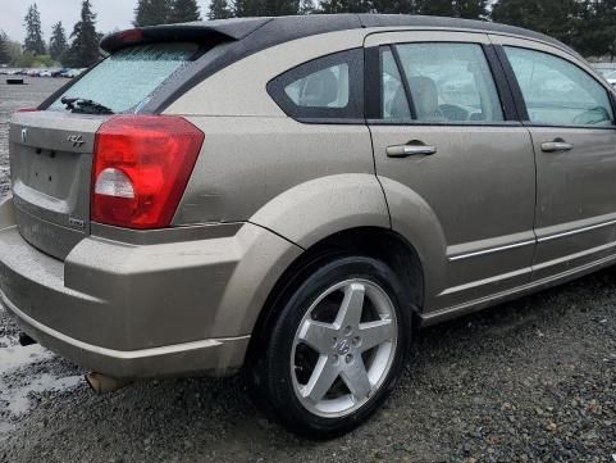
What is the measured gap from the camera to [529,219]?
3414mm

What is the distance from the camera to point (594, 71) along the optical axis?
4.03 metres

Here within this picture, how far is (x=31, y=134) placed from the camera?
2870 mm

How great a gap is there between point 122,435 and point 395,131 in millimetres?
1741

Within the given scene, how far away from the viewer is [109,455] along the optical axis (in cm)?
275

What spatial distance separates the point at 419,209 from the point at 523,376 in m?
1.08

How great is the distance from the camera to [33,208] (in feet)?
9.34

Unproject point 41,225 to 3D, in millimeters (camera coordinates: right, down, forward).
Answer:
(-1082, -27, 2793)

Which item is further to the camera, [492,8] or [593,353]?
[492,8]

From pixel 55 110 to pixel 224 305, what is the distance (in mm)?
1234

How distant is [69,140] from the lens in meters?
2.56

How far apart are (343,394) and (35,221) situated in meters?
1.49

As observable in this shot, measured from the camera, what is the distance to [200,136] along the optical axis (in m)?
2.36

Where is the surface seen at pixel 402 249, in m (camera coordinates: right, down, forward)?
(0.42, 0.08, 2.95)

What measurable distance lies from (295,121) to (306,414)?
1.16m

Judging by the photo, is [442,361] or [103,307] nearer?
[103,307]

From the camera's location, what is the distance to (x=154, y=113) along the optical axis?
238 centimetres

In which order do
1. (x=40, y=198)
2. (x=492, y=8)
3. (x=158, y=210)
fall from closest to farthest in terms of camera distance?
1. (x=158, y=210)
2. (x=40, y=198)
3. (x=492, y=8)

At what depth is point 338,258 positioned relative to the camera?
2.70 meters

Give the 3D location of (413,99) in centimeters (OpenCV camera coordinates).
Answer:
(48, -60, 300)

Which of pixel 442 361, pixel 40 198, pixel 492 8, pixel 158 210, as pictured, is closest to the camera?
pixel 158 210

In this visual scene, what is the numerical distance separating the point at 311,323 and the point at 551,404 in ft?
4.03
